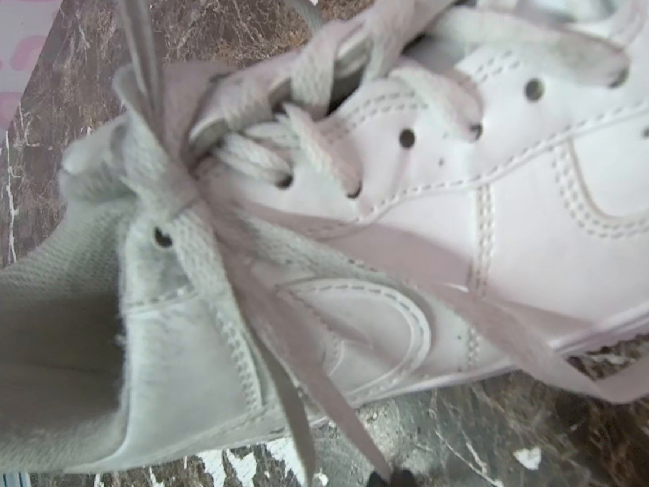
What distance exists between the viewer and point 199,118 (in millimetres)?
81

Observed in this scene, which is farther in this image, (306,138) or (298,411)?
(298,411)

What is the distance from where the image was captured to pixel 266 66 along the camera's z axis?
81 millimetres

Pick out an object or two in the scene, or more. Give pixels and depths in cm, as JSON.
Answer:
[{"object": "knot", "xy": [180, 199], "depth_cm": 8.0}]

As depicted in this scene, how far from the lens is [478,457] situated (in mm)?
125

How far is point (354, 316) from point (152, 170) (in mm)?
49

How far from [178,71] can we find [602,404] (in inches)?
5.41

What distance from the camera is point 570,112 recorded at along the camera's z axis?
0.07 metres

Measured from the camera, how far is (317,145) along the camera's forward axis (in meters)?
0.08

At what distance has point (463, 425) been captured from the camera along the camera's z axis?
0.13 metres

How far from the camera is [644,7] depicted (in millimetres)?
62

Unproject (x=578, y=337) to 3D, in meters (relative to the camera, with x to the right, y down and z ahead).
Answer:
(0.063, 0.022, 0.087)

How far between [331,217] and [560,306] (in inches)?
2.22

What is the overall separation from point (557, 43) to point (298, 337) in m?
0.07

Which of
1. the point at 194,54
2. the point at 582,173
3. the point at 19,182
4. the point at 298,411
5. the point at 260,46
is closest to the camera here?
the point at 582,173

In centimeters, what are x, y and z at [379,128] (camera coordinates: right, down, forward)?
(1.1, -2.1, 7.8)

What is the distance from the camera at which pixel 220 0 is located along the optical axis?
287mm

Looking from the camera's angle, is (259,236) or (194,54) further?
(194,54)
